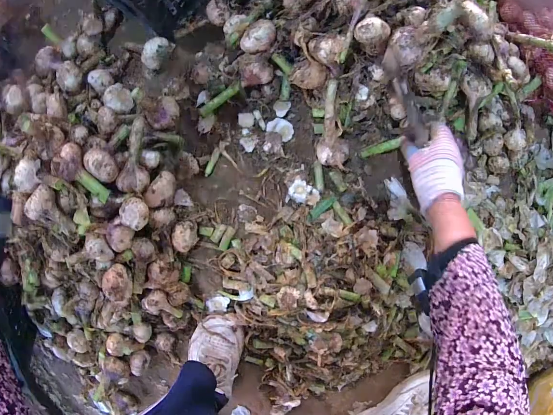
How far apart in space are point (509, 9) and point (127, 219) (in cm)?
74.0

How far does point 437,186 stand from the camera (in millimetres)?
350

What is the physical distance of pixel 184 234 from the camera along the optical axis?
435mm

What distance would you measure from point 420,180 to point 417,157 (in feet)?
0.114

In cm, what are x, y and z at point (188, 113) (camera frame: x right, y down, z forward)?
(-14.6, -15.1, 45.3)

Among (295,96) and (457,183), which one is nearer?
(457,183)

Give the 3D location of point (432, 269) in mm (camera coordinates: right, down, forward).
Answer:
(194, 81, 333)

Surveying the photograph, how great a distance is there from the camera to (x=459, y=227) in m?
0.315

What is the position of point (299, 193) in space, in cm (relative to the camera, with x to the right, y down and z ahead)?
(3.7, -2.3, 46.9)

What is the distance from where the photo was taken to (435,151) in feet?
1.175

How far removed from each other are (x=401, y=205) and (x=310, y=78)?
259mm

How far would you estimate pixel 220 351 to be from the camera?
1.517ft

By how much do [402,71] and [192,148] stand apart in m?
0.334

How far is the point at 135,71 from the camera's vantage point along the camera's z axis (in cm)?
44.5

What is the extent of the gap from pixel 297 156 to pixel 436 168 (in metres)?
0.220

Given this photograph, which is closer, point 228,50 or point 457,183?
point 457,183

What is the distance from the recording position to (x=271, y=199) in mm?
483

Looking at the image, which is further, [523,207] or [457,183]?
[523,207]

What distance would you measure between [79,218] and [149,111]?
18.6 cm

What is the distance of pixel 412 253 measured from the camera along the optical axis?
0.453 m

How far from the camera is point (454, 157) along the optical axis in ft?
1.156
